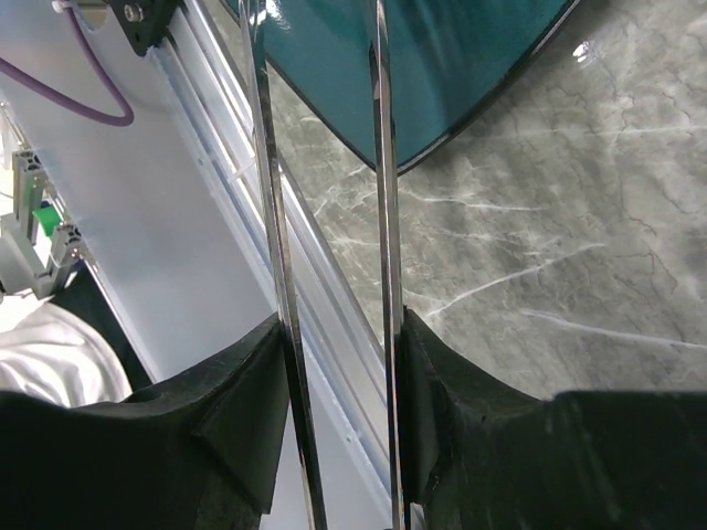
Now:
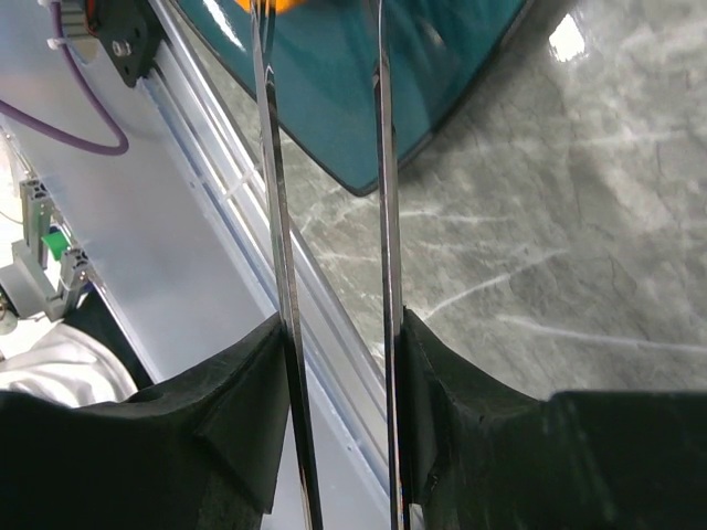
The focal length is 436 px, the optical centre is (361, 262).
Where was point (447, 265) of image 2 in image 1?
[472, 255]
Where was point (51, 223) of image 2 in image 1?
[43, 198]
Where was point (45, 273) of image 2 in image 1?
[35, 249]
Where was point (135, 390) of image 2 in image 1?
[124, 377]
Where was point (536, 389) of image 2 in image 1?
[555, 386]
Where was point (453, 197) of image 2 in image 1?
[485, 184]
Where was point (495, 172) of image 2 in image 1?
[533, 159]
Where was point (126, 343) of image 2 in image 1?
[117, 327]
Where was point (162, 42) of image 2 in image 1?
[178, 9]
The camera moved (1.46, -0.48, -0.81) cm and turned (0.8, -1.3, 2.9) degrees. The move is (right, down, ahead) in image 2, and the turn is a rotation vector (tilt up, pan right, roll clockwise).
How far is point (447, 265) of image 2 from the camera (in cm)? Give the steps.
Same point in image 1: (472, 255)
Lens distortion: small
Corrected for the turn = (472, 255) rotated by (-0.8, 1.3, -2.9) degrees = (482, 255)
Shift in x = 482 - 447 = 35 px
Pixels from centre = 482 - 361 = 121 px
Depth = (focal length * move right - pixels from centre * move ahead) / shift = (436 * 1.46 - 121 * (-0.81)) / 35 = (636.56 - (-98.01)) / 35 = 734.57 / 35 = 21.0 cm
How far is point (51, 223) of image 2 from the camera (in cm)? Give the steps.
Same point in image 1: (43, 198)
Lens distortion: small
Corrected for the turn = (43, 198) rotated by (-0.8, 1.3, -2.9) degrees = (56, 221)
Shift in x = 56 - 51 = 5 px, too small to triangulate
Depth ~ 73.4 cm
